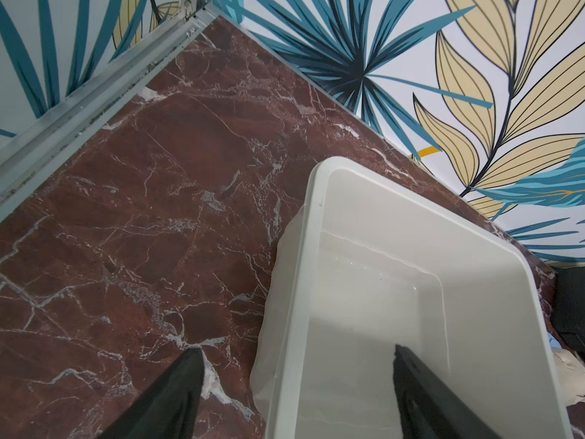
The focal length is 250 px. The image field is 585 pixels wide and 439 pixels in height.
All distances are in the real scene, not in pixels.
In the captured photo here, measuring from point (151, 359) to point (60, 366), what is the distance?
0.066m

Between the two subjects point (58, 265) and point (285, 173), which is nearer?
point (58, 265)

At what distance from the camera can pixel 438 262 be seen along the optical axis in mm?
315

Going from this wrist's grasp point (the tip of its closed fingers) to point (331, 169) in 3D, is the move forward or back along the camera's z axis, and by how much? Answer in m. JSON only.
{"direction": "forward", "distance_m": 0.108}

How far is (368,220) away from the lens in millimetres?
267

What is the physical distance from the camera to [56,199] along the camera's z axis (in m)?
0.241

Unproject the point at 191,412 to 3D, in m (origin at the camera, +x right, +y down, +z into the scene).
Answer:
(-0.035, 0.062, 0.086)

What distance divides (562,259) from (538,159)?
35.3cm

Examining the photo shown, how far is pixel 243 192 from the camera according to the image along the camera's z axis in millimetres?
326

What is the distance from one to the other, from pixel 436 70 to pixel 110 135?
1.594 ft

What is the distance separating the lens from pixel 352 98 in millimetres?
489

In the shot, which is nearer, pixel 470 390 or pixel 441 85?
pixel 470 390

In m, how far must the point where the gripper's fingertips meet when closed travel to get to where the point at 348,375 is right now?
0.247

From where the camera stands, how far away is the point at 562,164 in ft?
1.484

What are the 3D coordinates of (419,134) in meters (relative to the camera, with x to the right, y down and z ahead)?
(0.261, -0.163, 0.501)

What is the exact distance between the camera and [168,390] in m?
0.072

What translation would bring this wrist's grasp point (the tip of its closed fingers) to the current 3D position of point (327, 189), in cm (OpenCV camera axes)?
(3.1, -7.6, 13.0)

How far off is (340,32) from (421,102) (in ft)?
0.613

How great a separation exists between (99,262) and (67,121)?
0.602ft

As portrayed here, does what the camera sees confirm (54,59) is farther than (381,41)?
No

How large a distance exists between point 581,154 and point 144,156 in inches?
27.73

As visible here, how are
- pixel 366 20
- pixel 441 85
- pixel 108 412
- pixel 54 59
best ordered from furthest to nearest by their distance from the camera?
pixel 441 85 → pixel 366 20 → pixel 54 59 → pixel 108 412

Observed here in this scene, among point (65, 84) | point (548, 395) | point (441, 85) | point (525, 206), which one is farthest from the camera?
point (525, 206)

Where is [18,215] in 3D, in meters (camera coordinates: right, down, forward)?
(-0.248, -0.003, 0.226)

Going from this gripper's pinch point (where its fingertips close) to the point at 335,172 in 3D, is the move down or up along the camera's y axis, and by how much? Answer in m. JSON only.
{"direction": "up", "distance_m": 0.087}

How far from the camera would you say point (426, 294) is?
0.362 metres

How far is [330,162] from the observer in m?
0.205
